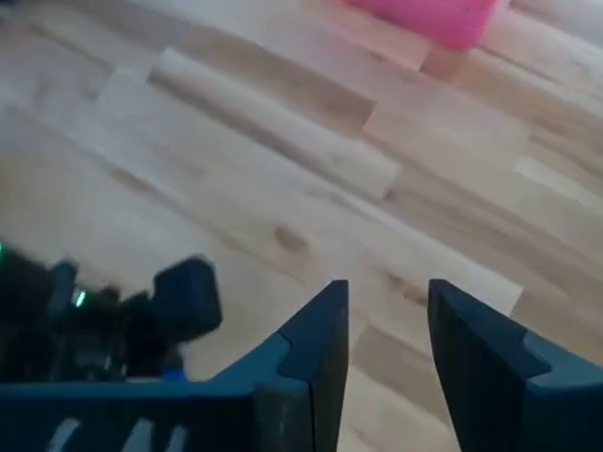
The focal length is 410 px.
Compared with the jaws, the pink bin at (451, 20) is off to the right.
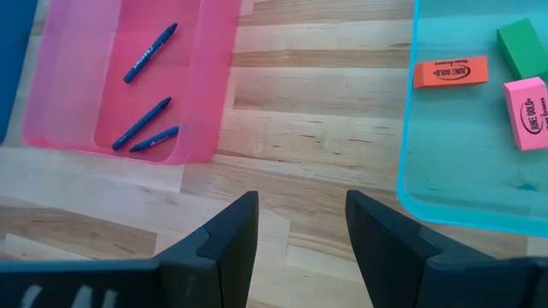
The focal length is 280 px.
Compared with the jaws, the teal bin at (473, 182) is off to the right.
